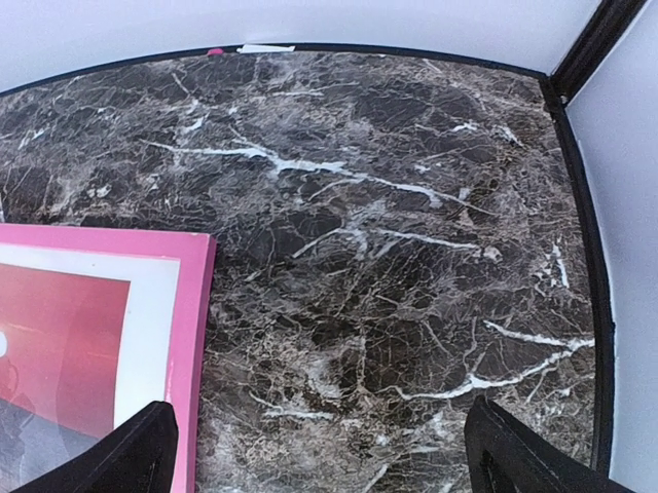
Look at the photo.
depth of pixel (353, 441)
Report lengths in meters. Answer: 0.221 meters
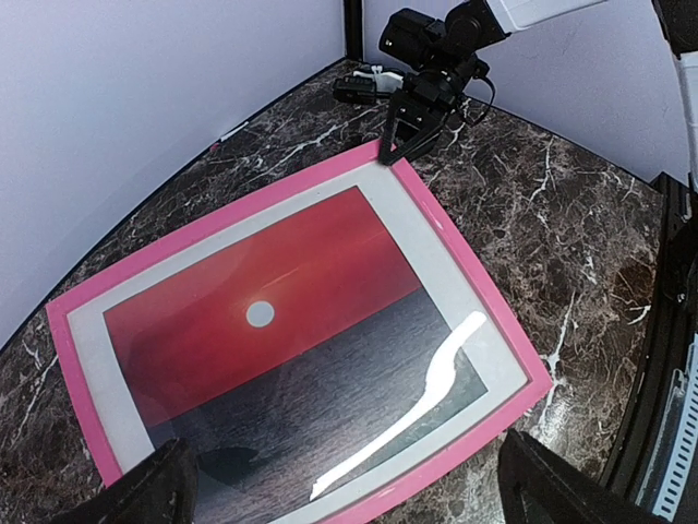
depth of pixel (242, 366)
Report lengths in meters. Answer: 0.340 meters
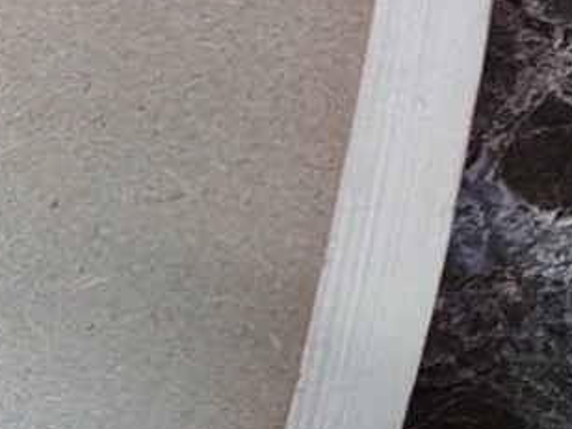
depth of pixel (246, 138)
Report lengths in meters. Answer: 0.090 meters
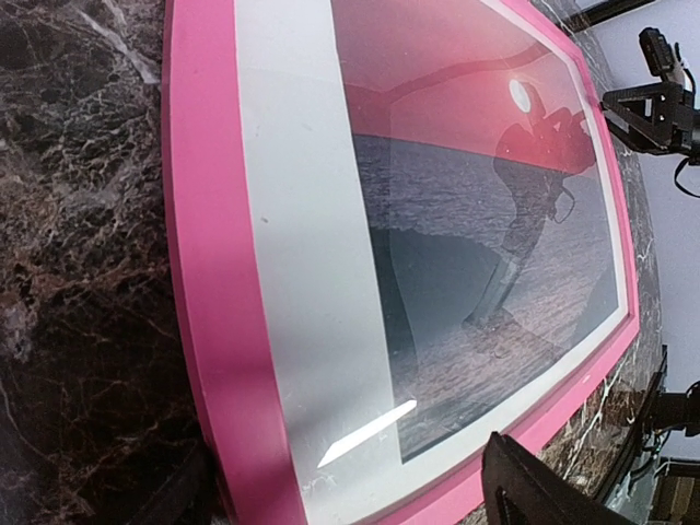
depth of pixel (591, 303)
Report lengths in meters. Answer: 0.248 meters
